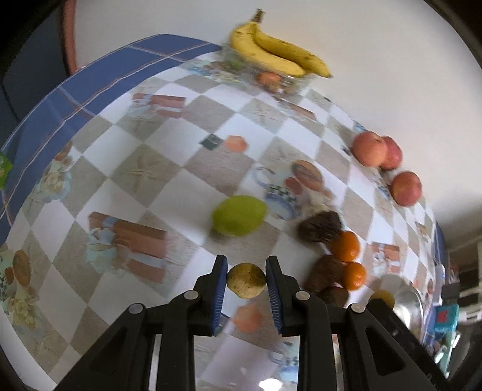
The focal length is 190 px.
If the robot pushed the yellow-green fruit at column 246, row 280 sideways toward the orange at column 345, row 247, would it push to the left or right, as seen by the camera?
right
To bring the orange at column 345, row 247 horizontally closer to the yellow-green fruit at column 246, row 280, is moving it leftward in the image the wrong way?
no
